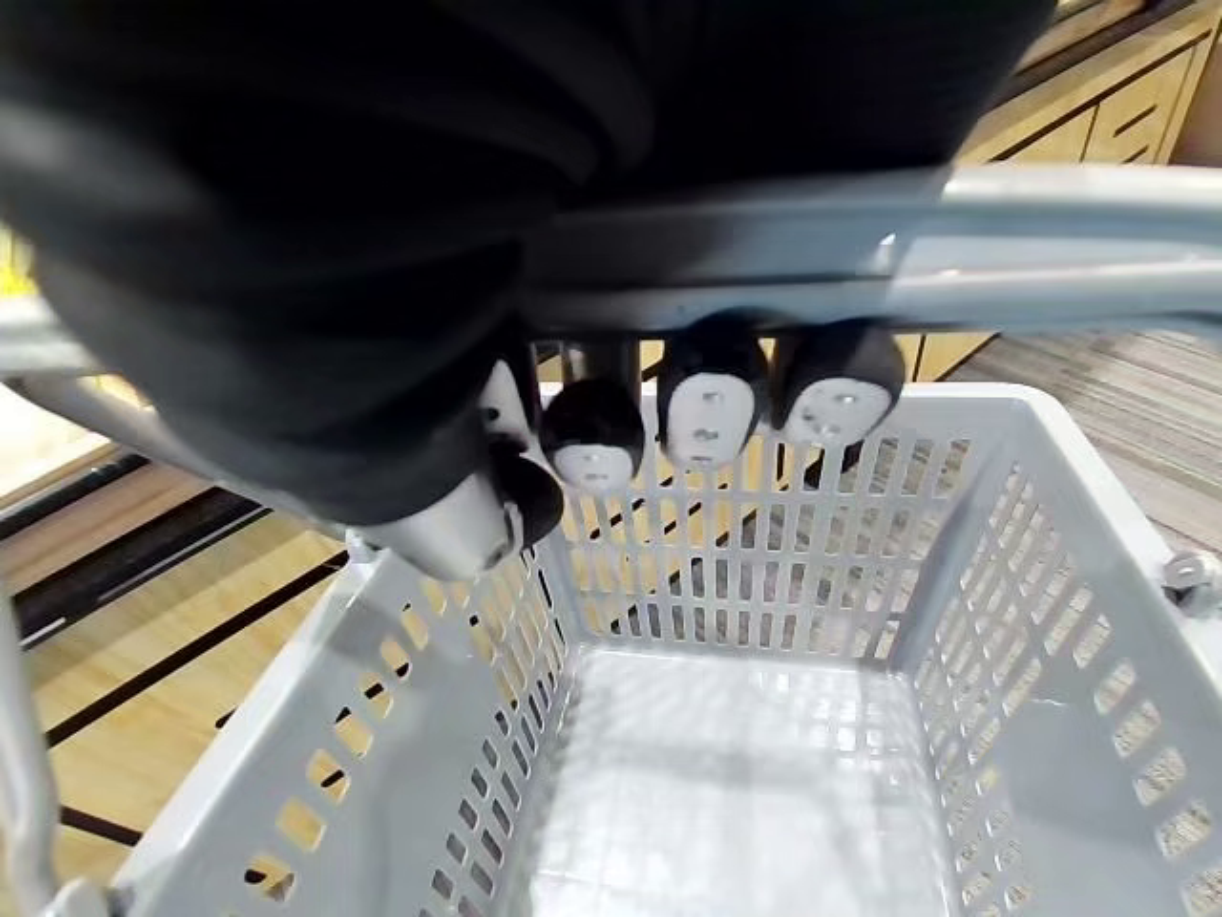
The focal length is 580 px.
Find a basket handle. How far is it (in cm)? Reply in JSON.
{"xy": [1072, 239], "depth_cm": 6.7}
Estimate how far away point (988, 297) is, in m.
0.072
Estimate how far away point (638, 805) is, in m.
0.323
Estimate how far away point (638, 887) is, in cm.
29.8
